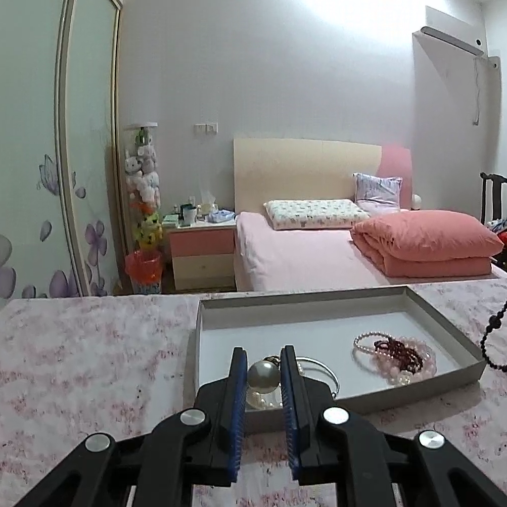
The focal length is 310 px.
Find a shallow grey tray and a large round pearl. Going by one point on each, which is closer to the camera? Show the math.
Shallow grey tray: at (321, 325), depth: about 43.2 cm
Large round pearl: at (263, 375), depth: about 12.5 cm
Comparison: 12.5 < 43.2
Closer to the camera: large round pearl
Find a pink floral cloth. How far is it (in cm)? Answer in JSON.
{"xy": [55, 373], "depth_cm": 31.3}
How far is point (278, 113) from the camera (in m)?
2.128
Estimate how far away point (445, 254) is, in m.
1.271
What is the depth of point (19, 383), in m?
0.284
